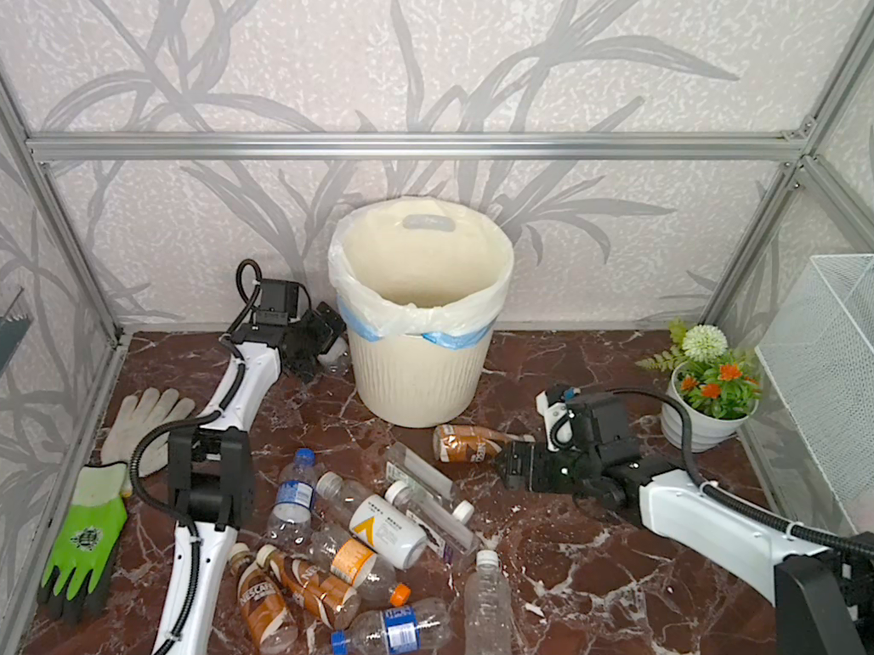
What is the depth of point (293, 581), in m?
0.860
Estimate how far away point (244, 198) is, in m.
1.066
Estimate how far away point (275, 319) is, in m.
0.965
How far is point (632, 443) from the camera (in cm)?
72.6
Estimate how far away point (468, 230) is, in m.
1.017
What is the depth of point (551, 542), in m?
0.953
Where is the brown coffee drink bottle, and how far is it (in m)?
(452, 443), 1.001 m
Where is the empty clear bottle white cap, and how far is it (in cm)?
(487, 579), 89.1 cm
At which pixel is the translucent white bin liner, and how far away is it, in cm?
(449, 265), 106.7 cm
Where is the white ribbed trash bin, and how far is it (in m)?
(420, 302), 0.857 m
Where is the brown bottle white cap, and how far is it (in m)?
(263, 601), 0.842 m
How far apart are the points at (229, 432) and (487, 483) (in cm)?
45.6
